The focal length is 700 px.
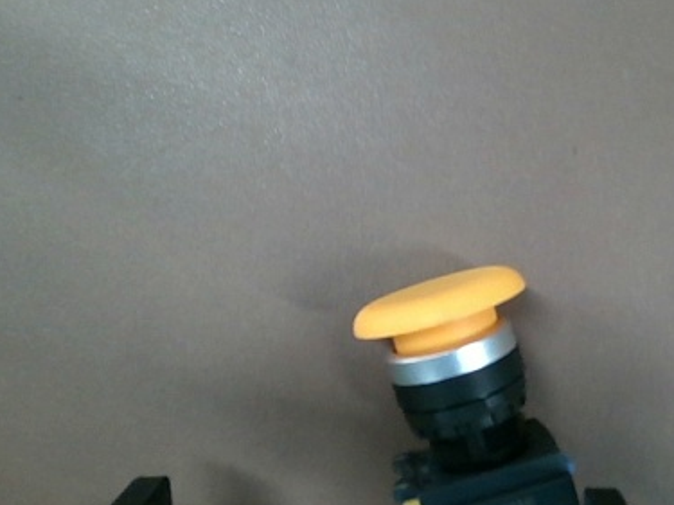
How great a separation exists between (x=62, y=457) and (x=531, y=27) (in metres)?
0.161

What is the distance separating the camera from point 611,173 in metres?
0.166

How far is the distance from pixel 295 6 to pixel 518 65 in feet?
0.191

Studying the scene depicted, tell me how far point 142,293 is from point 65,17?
0.241ft

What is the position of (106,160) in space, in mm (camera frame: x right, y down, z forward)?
(-58, -23, 185)

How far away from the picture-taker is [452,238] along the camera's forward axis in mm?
172

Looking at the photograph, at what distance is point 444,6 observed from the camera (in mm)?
172

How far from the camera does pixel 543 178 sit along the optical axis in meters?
0.168

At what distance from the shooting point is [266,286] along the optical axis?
0.179 m

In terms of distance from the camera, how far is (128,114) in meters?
0.184

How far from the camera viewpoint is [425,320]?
14.5cm

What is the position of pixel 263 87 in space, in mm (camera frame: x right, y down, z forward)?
(-18, -42, 179)

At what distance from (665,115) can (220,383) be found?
0.130m

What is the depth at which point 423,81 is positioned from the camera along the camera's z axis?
0.173 meters

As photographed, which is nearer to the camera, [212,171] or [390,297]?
[390,297]

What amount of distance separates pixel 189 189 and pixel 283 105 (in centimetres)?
3.2

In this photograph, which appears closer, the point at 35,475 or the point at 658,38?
the point at 658,38

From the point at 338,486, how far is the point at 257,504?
21mm

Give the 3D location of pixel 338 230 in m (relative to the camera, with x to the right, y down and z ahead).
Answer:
(0.001, -0.005, 0.176)

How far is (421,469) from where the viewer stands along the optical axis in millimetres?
157
